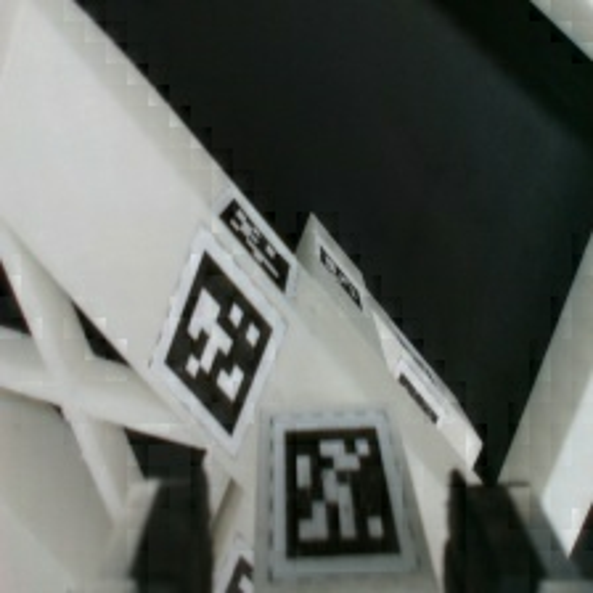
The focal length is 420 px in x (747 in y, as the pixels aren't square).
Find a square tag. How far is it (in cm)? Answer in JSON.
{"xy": [218, 348], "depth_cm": 10.1}
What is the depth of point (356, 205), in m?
0.194
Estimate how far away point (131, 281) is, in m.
0.101
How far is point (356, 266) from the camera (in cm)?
19.7
